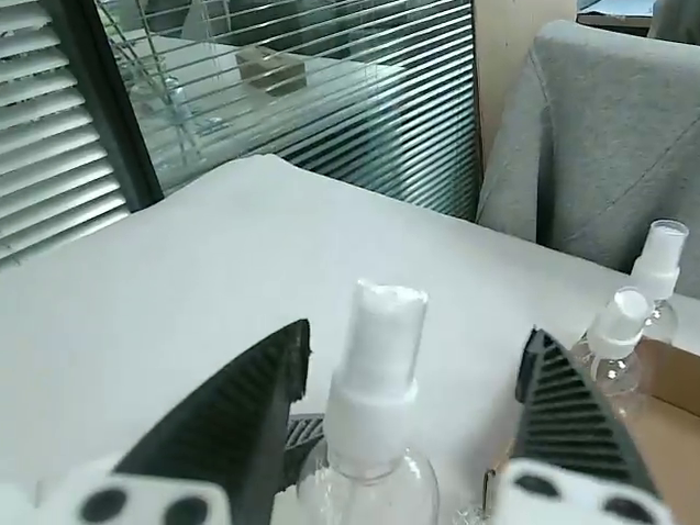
<question>Depth of the point at (674, 357) from the viewer? [millimetres]</question>
<answer>349mm</answer>
<question>how far away is the point at (229, 132) from the point at (510, 151)
[millimetres]</question>
<answer>488mm</answer>
<question>what is distance of the point at (215, 131) to the camera
[millimetres]</question>
<answer>820mm</answer>
<question>For this image, determine the depth of the point at (510, 151). [millimetres]</question>
<answer>548mm</answer>
<question>How far is the point at (229, 132) from me, looking through this camera? [millimetres]</question>
<answer>838mm</answer>
